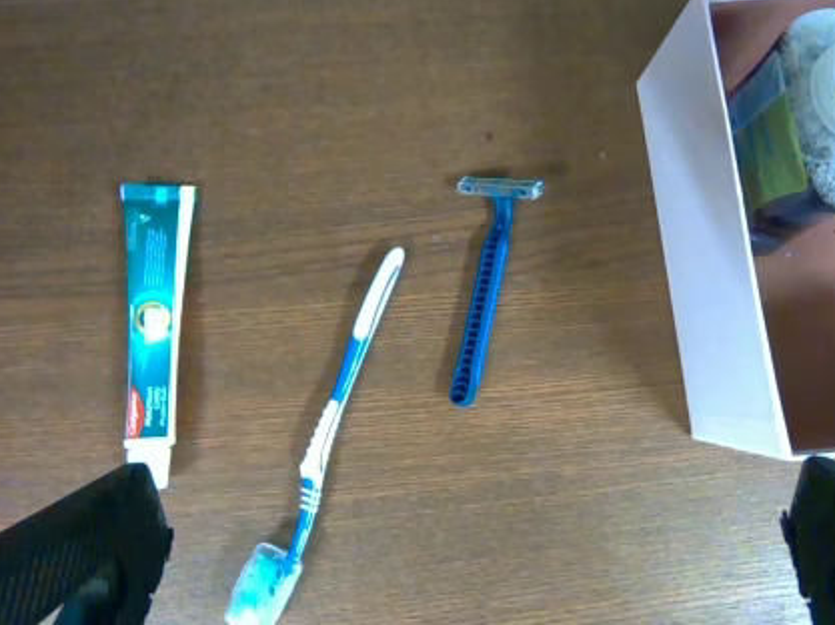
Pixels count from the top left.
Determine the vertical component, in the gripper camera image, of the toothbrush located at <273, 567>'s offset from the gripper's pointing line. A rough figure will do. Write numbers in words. one hundred seventy-seven millimetres down
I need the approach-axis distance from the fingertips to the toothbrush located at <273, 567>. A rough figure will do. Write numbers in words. one hundred twenty-nine millimetres
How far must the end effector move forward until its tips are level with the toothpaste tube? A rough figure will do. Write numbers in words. two hundred twenty-eight millimetres
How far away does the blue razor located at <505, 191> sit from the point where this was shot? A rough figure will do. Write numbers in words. three hundred thirty millimetres
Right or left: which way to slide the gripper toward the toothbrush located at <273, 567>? left
